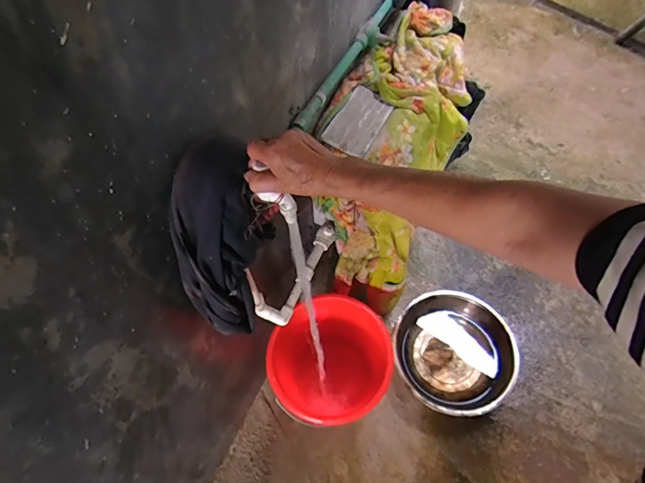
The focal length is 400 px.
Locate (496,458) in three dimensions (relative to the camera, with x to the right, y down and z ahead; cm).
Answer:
(48.2, 60.2, 111.9)

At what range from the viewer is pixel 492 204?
1.005ft

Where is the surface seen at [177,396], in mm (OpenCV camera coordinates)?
(-263, 281, 736)

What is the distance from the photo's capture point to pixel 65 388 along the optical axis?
463 mm

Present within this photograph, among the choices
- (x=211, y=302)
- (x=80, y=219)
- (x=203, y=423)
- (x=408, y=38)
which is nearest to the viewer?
(x=80, y=219)

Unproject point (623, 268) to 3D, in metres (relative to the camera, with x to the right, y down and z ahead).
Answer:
(0.166, 0.015, 0.223)

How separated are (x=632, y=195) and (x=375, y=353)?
1.18 metres

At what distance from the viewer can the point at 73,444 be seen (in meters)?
0.52

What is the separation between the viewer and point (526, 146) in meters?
1.72

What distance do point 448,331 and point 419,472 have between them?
15.86 inches

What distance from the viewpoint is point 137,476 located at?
2.303 feet

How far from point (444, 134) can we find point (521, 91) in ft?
3.47

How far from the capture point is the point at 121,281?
0.48 meters

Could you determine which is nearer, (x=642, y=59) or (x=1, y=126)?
(x=1, y=126)

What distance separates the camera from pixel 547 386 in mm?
1188

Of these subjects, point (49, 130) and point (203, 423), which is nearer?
point (49, 130)

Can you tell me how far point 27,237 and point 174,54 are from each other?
23.4 centimetres

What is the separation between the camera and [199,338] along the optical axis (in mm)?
729

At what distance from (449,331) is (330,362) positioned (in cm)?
38.8

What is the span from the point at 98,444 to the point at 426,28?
1.10 m

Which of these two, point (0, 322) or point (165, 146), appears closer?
point (0, 322)

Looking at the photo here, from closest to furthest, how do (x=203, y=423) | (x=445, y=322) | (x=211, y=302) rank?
(x=211, y=302) < (x=203, y=423) < (x=445, y=322)

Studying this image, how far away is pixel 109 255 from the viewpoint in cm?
45.1
